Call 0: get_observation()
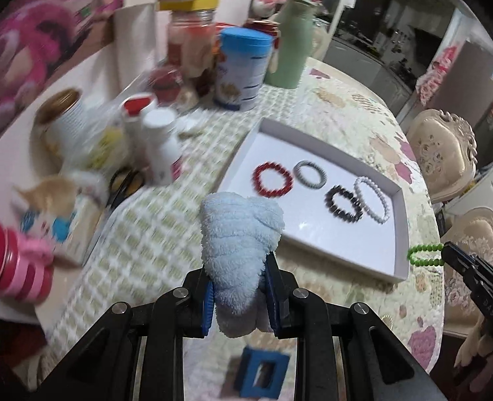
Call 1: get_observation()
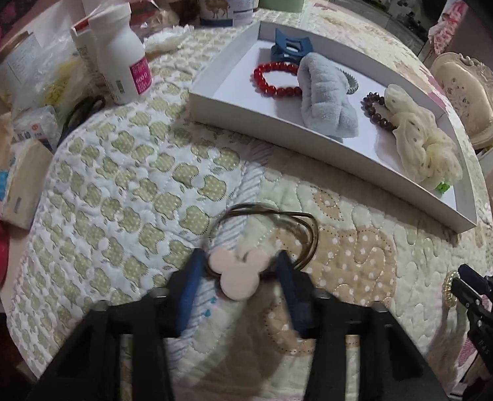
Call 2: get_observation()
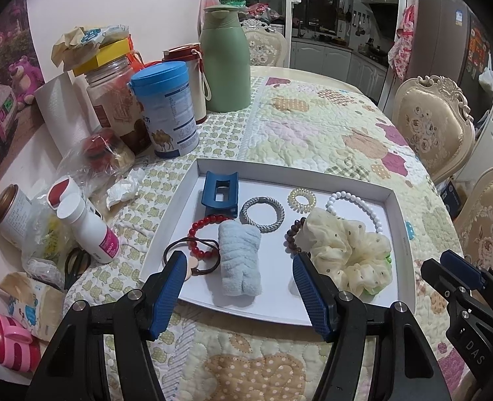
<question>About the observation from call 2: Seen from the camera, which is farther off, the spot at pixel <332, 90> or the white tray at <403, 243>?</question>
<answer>The spot at pixel <332, 90> is the more distant one.</answer>
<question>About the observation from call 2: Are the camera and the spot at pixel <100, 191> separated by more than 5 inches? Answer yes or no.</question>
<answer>yes</answer>
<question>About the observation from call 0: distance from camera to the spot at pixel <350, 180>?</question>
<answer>It's roughly 14.3 inches from the lens.</answer>
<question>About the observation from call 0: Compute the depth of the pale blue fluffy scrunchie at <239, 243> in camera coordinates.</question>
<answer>3.6 inches.</answer>
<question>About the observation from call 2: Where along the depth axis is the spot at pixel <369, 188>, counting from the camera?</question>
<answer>I'd say 11.4 inches.</answer>
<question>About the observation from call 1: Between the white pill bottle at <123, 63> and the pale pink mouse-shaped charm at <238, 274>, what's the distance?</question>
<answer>8.0 inches</answer>
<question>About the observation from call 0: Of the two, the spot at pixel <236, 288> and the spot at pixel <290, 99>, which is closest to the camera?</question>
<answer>That's the spot at pixel <236, 288>.</answer>
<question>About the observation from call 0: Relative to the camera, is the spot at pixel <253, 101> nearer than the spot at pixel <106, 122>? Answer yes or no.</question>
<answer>no</answer>
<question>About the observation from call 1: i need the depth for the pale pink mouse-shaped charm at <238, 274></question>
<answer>Roughly 4.7 inches.</answer>
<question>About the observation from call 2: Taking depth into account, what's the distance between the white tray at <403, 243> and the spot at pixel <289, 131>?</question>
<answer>Straight line: 12.6 inches.</answer>
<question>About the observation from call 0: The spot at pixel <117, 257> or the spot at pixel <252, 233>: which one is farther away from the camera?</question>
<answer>It would be the spot at pixel <117, 257>.</answer>
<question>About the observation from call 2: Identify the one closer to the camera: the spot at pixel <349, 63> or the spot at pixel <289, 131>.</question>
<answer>The spot at pixel <289, 131>.</answer>
